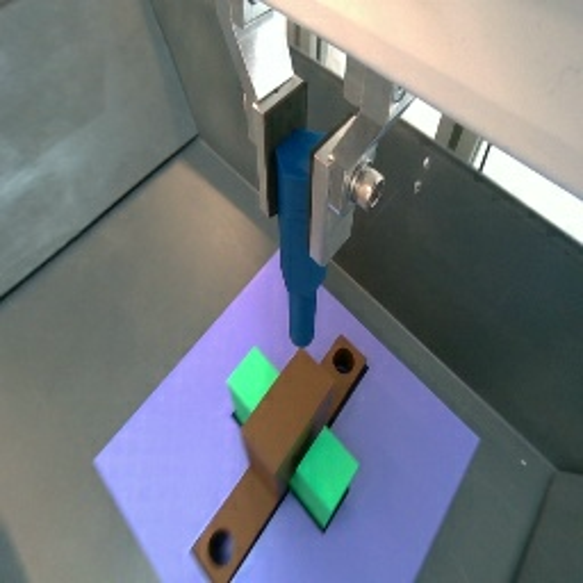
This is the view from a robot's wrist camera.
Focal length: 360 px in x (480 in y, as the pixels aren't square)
quick check: pixel (x=224, y=536) or pixel (x=124, y=365) closer to cam?
=> pixel (x=224, y=536)
Find the depth of pixel (x=522, y=472). In m, please. Number only.
=> 0.339
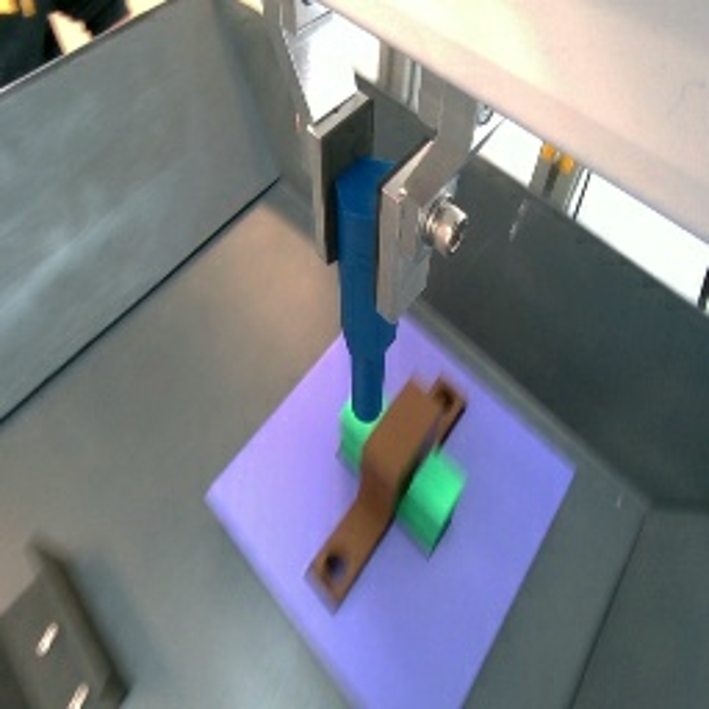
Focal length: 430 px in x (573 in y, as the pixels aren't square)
quick check: pixel (x=303, y=574) or pixel (x=31, y=297) closer to cam?
=> pixel (x=303, y=574)
Find the depth of pixel (x=206, y=513). In m, please. Number only.
=> 0.420
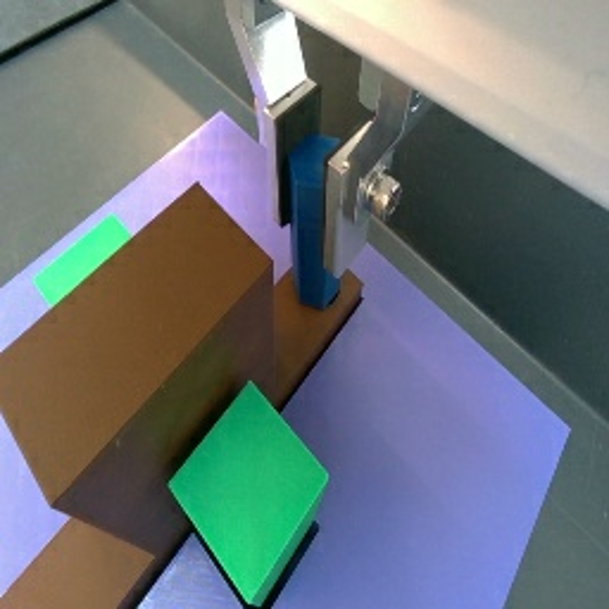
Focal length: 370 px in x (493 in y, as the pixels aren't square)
quick check: pixel (x=553, y=346) or pixel (x=265, y=529) closer to cam?
=> pixel (x=265, y=529)
Find the depth of pixel (x=34, y=60). In m, please. Number only.
=> 0.335
